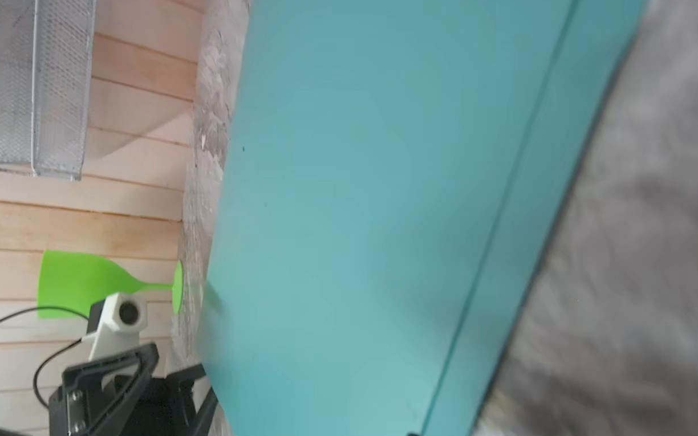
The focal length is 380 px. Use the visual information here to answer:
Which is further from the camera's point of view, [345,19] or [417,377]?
[345,19]

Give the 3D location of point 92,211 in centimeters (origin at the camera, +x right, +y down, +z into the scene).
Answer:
(-40.0, -1.0, 55.5)

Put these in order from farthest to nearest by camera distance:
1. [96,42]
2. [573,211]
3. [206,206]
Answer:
[96,42]
[206,206]
[573,211]

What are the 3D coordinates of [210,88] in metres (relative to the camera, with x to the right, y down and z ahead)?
(-0.169, -0.145, 0.452)

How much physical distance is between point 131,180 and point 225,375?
42.6 centimetres

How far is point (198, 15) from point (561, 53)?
625 mm

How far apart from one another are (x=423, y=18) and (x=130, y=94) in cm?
56.3

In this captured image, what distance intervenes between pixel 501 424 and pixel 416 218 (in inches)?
2.40

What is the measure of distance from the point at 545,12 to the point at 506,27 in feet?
0.033

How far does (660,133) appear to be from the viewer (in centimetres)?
8.5

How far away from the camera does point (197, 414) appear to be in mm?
289

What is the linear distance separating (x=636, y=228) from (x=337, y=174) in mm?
109

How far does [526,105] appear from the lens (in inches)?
4.18

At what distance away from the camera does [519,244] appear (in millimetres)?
105

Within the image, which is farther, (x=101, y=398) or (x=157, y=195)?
(x=157, y=195)

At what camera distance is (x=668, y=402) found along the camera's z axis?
78mm

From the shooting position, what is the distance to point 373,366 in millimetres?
144

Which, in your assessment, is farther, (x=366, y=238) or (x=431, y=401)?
(x=366, y=238)

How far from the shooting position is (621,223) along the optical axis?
0.088 metres

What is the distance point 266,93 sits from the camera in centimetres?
24.8

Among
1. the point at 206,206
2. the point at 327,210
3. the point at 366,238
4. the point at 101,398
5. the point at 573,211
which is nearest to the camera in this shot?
the point at 573,211

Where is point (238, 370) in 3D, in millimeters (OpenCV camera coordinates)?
(-78, 100, 255)

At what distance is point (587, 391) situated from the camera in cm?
8.9
